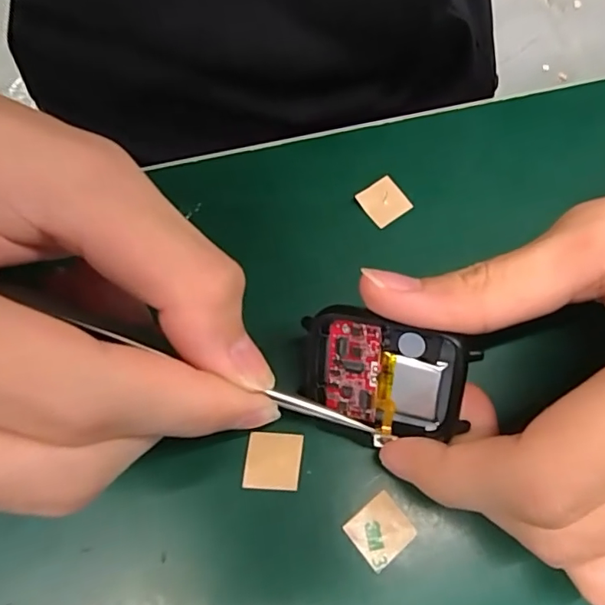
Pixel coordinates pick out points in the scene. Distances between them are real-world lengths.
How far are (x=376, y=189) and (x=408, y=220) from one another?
1.7 centimetres

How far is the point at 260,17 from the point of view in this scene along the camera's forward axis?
1.007ft

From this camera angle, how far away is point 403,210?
0.179 meters

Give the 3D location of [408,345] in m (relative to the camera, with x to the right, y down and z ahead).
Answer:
(0.029, 0.011, 0.132)

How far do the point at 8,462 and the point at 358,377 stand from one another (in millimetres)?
79

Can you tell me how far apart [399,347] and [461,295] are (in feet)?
0.072

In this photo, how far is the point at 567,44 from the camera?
117.5cm

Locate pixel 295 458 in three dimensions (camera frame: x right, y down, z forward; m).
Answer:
(0.000, 0.044, 0.150)

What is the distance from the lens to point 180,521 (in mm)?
240

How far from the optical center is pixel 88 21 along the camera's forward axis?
308 millimetres

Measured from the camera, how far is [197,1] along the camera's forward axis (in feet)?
0.988

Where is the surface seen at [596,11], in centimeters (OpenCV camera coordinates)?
(76.6, -75.3, 119.8)

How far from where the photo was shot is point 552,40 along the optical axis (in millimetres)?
1197

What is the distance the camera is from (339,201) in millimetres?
184

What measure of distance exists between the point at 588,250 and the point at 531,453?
0.054 metres

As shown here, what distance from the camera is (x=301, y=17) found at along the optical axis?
11.94 inches

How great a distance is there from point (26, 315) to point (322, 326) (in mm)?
67
